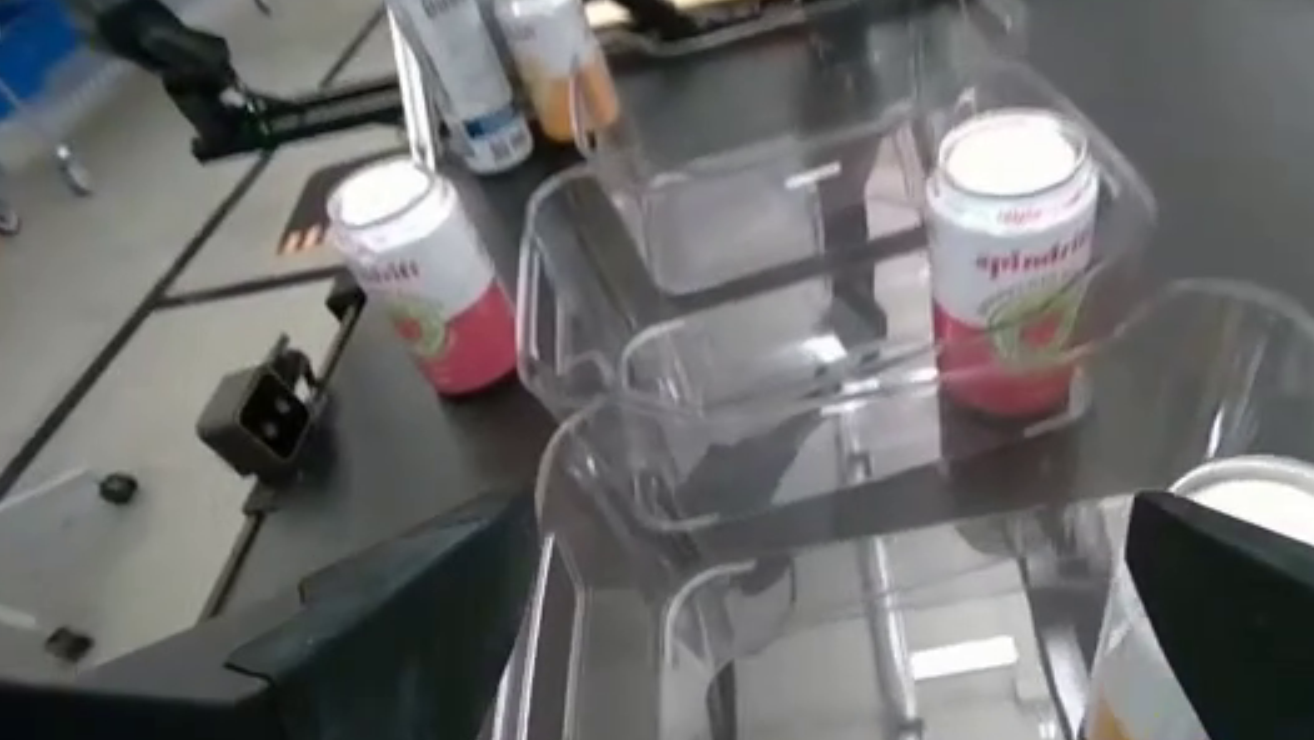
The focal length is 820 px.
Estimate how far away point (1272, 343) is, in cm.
26.9
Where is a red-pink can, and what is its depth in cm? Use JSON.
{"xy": [408, 241], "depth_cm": 38.6}
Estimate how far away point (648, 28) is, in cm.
73.9
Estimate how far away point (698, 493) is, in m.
0.39
